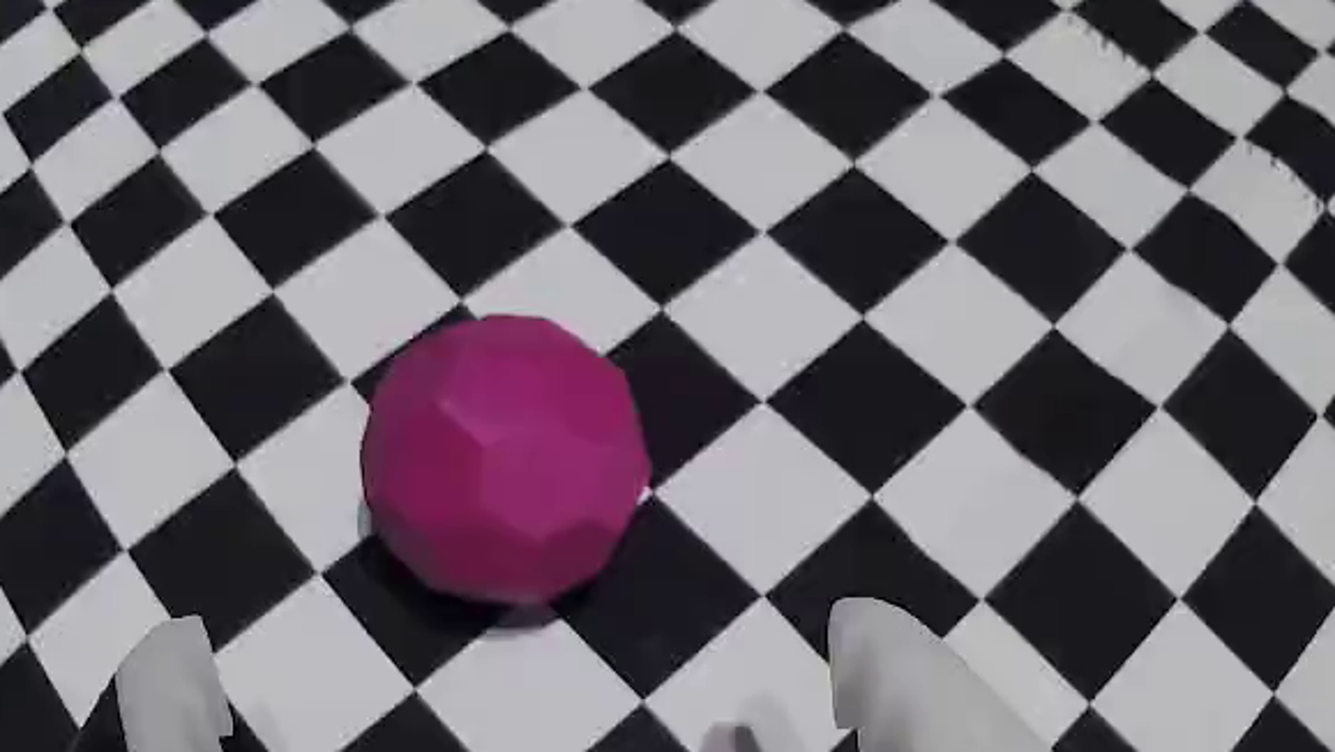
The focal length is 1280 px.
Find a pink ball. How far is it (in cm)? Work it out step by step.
Position in the image: (503, 444)
Opposite edges: (363, 460), (649, 460)
Size in pixels = 649 - 363 = 286 px
Real size: about 3.2 cm
Distance from the camera = focal length * real size / size in pixels = 1280 * 3.2 / 286 = 14.3 cm
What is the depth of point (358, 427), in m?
0.164
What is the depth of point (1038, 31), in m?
0.209
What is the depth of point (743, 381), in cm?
17.1
